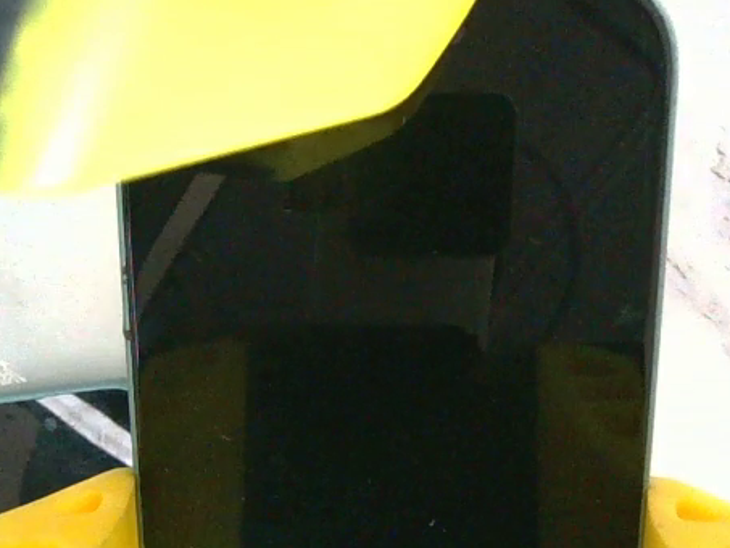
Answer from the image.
**Question:** At what distance from the camera does the spot at pixel (518,303) appear? (Unit: centimeters)
**Answer:** 8.0 centimetres.

**Question:** From where this photo was taken, how far away is the phone seen at (400,316)? (Unit: centimeters)
**Answer:** 8.1 centimetres.

**Question:** Can you tell how far the spot at pixel (464,239) is from the camera? (Unit: centimeters)
**Answer:** 7.9 centimetres.

**Question:** What is the depth value of the spot at pixel (105,377)? (Unit: centimeters)
**Answer:** 16.4 centimetres.

**Question:** The spot at pixel (107,458) closer than 8 centimetres to the lens?
**Answer:** No.

**Question:** i need the depth for the spot at pixel (171,534)
(Unit: centimeters)
**Answer:** 8.6 centimetres.

**Question:** Say the depth of the spot at pixel (311,258). (Unit: centimeters)
**Answer:** 8.1 centimetres.

**Question:** camera to the spot at pixel (248,513) distance pls
(Unit: centimeters)
**Answer:** 8.6 centimetres.

